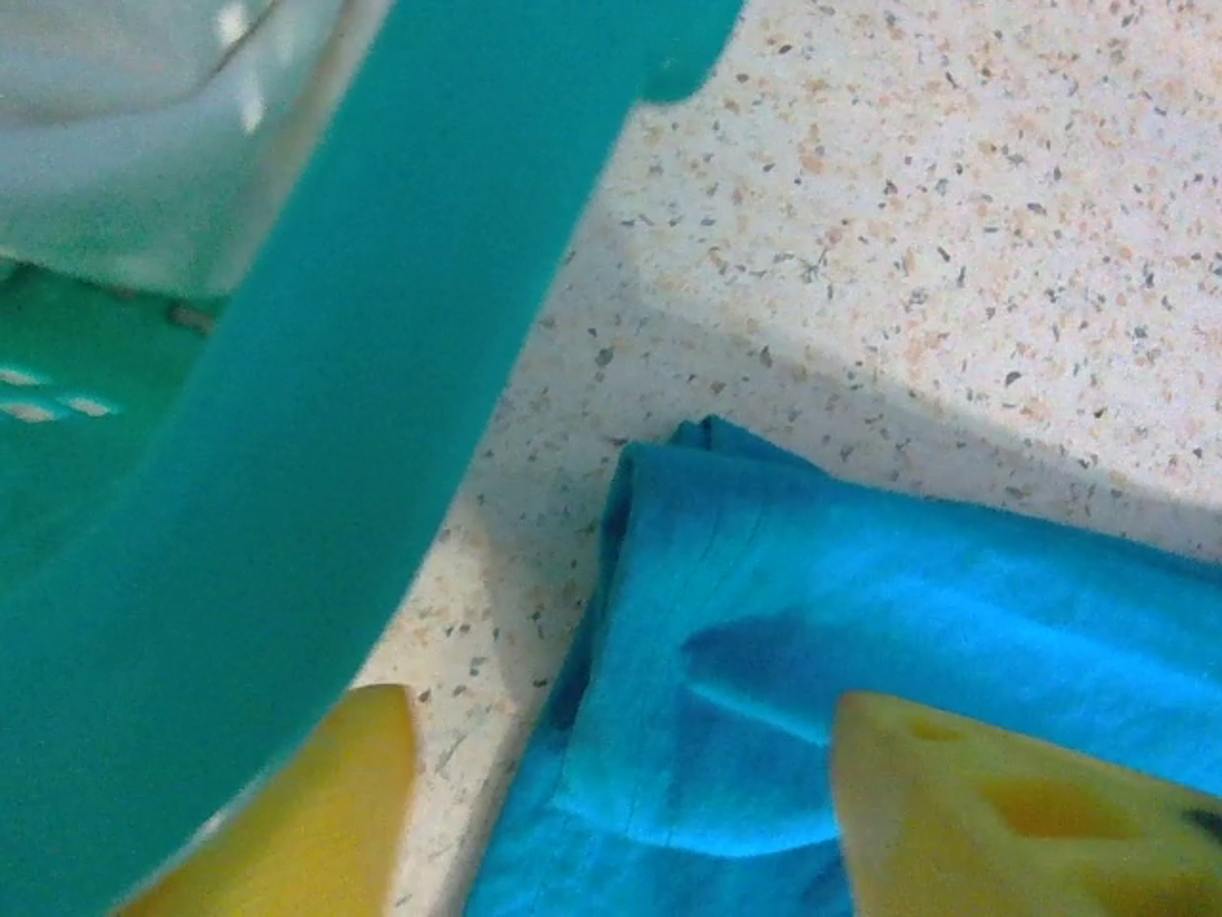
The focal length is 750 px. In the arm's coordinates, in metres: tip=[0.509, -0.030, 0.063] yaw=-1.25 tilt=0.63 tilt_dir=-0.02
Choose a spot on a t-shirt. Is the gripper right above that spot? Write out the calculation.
T-shirt: at (802, 652)
Spot straight below the gripper: (597, 706)
Gap right in the image ≈ 0.032 m
Gap up in the image ≈ 0.007 m
Image right, in the arm's axes = (cos(yaw), sin(yaw)) = (cos(-1.25), sin(-1.25)) = (0.315, -0.949)
Image up, in the arm's axes = (-sin(yaw), cos(yaw)) = (0.949, 0.315)
Move = gap right · image right + gap up · image up = 0.032 · (0.315, -0.949) + 0.007 · (0.949, 0.315) = (0.017, -0.028) m
New position = tip + move = (0.509, -0.030) + (0.017, -0.028) = (0.526, -0.058) m
Distance to move = √(0.017² + (-0.028)²) = 0.033 m
Lined up (within 0.02 m)? 0.033 ≥ 0.02, so no
